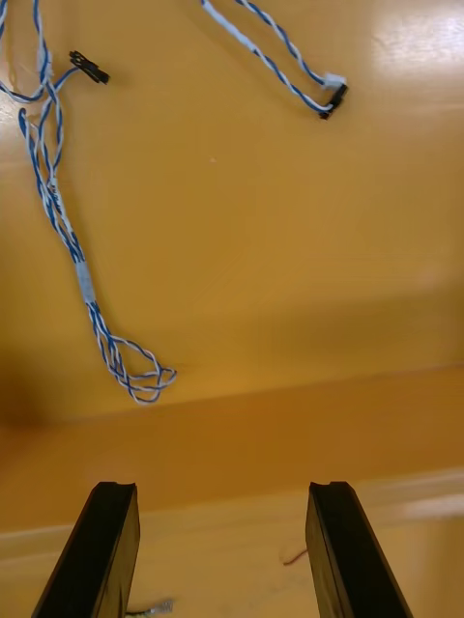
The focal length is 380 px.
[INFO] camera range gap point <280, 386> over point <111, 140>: 5.5 cm
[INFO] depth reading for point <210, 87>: 15.2 cm
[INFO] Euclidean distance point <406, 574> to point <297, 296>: 25.4 cm
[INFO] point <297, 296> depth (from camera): 19.2 cm
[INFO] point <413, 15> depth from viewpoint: 14.7 cm
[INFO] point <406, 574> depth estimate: 29.0 cm
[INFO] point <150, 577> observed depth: 27.1 cm
